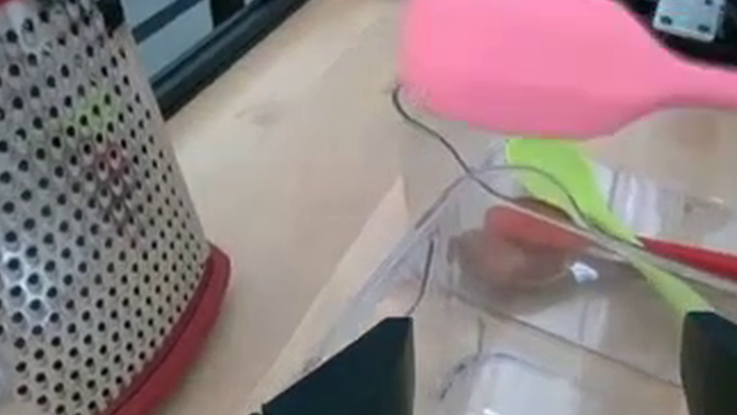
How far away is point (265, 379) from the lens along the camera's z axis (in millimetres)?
357

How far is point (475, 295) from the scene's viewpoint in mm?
393

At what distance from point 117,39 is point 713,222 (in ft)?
1.145

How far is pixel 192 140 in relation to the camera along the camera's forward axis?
19.46 inches

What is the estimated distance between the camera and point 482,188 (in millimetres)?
418

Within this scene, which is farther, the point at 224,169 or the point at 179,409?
the point at 224,169

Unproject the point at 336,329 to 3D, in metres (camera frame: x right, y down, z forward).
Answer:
(-0.014, 0.059, 0.363)

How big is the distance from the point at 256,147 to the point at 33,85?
9.65 inches

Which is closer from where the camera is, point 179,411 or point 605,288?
point 179,411

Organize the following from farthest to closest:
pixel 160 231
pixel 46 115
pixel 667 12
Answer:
pixel 667 12 → pixel 160 231 → pixel 46 115

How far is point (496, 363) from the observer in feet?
1.182

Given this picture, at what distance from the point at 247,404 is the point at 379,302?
84 millimetres

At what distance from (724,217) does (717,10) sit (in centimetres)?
24.4

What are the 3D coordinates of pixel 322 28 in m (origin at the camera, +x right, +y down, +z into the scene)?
(-0.034, -0.144, 0.604)

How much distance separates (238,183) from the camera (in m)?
0.463

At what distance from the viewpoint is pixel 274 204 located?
44.9cm

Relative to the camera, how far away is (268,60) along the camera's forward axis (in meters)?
0.567
